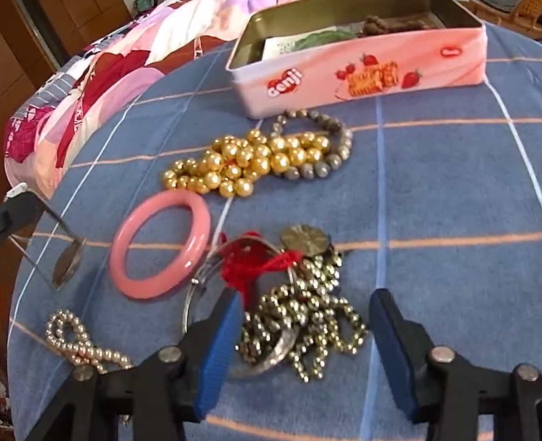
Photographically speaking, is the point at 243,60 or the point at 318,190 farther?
the point at 243,60

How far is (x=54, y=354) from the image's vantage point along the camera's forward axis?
15.4cm

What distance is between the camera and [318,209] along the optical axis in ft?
0.530

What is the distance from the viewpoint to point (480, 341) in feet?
0.305

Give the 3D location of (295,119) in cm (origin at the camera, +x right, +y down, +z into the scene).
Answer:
(1.7, -7.4, 21.5)

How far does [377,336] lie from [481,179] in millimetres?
106

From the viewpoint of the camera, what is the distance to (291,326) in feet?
0.381

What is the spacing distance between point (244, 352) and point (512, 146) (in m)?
0.187

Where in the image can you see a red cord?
(261, 265)

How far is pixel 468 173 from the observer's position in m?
0.140

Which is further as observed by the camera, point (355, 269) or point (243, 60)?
point (243, 60)

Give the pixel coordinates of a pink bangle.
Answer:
(159, 245)

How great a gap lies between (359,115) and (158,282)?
0.548 ft

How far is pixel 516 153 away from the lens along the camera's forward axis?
0.441 ft

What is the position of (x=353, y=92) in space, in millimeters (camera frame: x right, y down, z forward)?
(58, -94, 204)

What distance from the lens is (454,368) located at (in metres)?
0.062

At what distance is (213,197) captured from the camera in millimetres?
195

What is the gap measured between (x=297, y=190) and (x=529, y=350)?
0.145 meters

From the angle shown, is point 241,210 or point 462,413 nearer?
point 462,413
